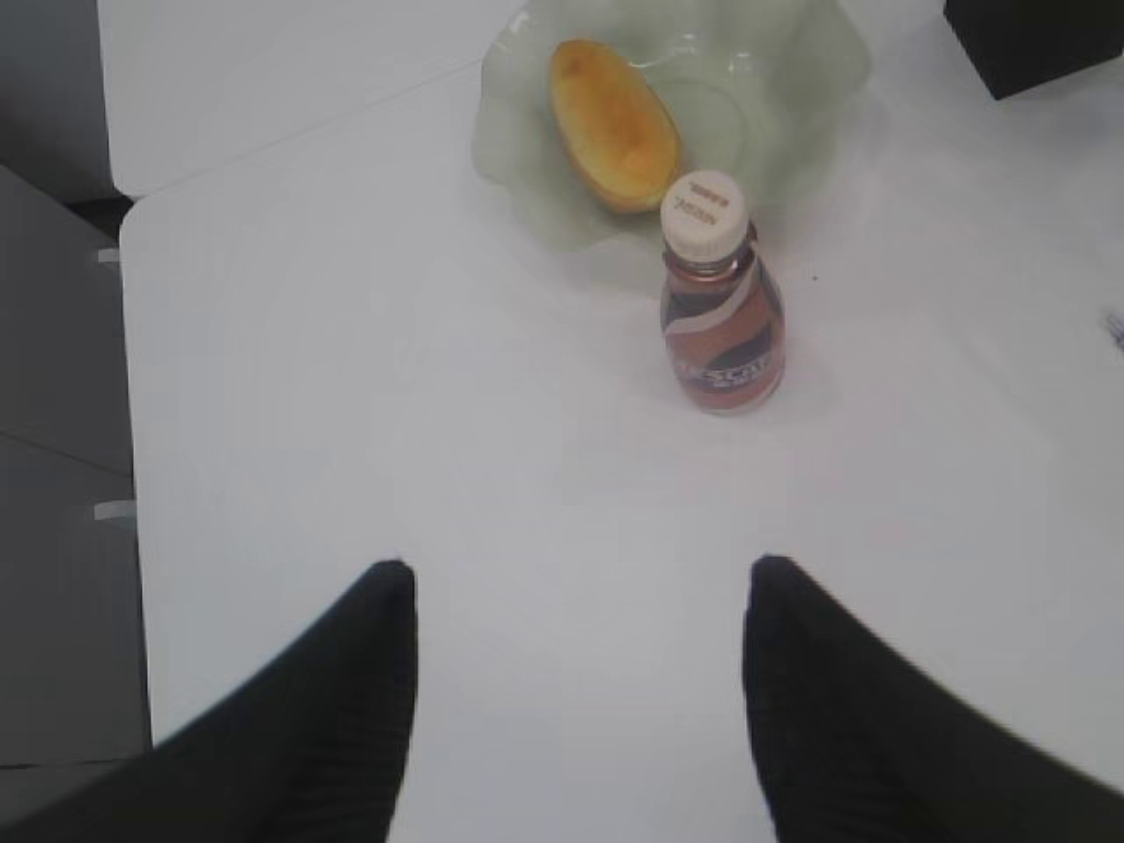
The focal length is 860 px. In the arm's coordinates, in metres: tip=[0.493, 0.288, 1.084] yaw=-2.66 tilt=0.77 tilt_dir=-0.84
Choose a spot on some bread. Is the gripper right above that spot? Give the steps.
Bread: pixel (622, 141)
Going straight down, the gripper lands at: (727, 702)
Gap right in the image: about -0.033 m
Gap up in the image: about 0.281 m
Image right, in the arm's axes = (cos(yaw), sin(yaw)) = (cos(-2.66), sin(-2.66)) = (-0.886, -0.463)
Image up, in the arm's axes = (-sin(yaw), cos(yaw)) = (0.463, -0.886)
Move = gap right * image right + gap up * image up = -0.033 * (-0.886, -0.463) + 0.281 * (0.463, -0.886) = (0.159, -0.234) m
New position = tip + move = (0.493, 0.288) + (0.159, -0.234) = (0.652, 0.054) m
Distance to move = sqrt(0.159^2 + (-0.234)^2) = 0.283 m
Lined up (within 0.02 m)? 0.283 >= 0.02, so no
